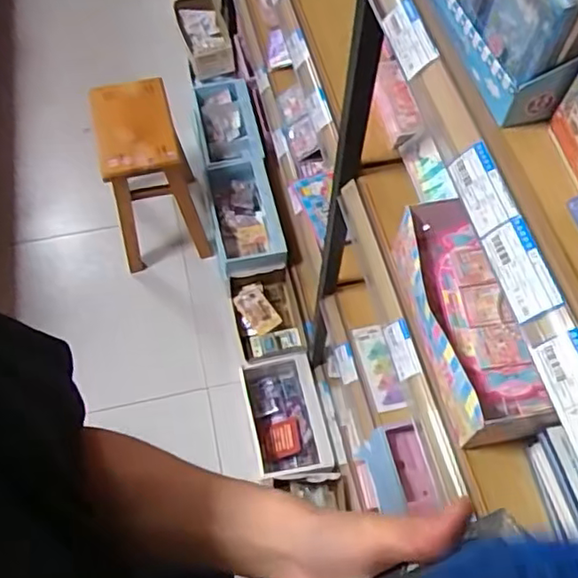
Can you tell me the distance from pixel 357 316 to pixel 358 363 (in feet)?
0.374

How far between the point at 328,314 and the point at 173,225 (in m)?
0.793

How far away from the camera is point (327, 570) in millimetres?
350

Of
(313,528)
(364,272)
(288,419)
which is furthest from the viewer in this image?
(288,419)

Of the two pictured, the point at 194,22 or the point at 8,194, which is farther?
the point at 194,22

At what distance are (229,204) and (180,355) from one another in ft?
1.542

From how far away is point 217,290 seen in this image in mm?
1783

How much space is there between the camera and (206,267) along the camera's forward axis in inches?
72.21

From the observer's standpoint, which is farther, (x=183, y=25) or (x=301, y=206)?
(x=183, y=25)

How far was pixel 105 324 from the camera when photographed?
1869 mm

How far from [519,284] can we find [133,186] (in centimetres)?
138.3

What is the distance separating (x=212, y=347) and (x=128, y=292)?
338 millimetres

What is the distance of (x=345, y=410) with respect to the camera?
4.941 ft

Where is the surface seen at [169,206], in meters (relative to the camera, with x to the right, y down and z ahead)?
(-0.367, -0.253, 1.872)

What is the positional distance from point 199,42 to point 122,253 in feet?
2.844

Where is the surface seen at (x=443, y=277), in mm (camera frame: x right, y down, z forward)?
(197, -14, 774)

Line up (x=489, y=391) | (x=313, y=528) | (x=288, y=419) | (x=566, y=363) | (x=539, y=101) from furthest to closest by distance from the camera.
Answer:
(x=288, y=419) > (x=489, y=391) > (x=539, y=101) > (x=566, y=363) > (x=313, y=528)

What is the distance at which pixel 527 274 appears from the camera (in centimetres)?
46.2

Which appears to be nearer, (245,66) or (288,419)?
(288,419)

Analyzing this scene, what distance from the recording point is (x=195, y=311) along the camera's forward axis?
1.800 meters

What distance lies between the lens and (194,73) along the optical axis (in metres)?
2.203

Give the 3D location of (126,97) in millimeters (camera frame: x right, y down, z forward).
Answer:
(-426, -500, 1592)

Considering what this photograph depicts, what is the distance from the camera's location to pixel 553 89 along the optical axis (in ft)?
1.636
